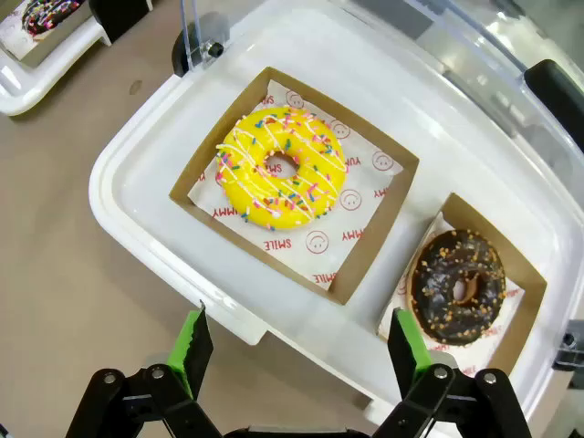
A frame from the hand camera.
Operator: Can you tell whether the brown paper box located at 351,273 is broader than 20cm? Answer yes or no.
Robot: No
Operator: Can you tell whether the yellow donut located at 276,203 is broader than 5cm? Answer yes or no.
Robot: Yes
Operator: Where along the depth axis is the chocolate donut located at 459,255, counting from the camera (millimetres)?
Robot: 227mm
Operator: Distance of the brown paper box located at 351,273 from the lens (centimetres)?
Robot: 23cm
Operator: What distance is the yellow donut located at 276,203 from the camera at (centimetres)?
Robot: 22cm
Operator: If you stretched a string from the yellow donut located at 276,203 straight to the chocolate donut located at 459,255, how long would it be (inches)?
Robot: 6in
